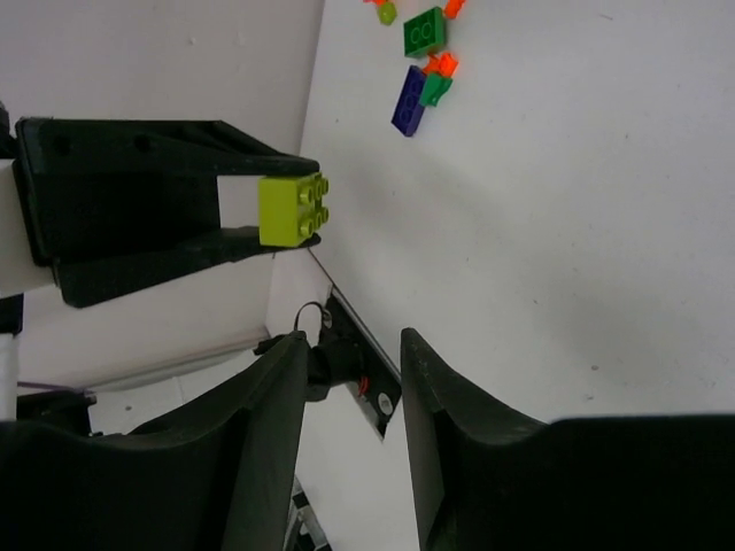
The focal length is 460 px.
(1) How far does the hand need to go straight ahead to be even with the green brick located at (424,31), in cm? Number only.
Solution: 36.4
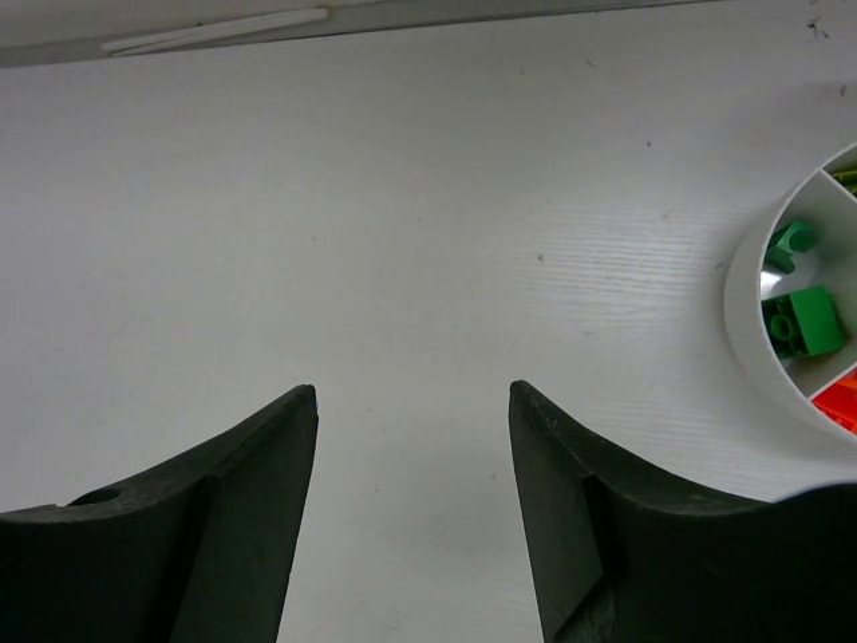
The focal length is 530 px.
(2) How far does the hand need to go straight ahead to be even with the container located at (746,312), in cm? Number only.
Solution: 8.9
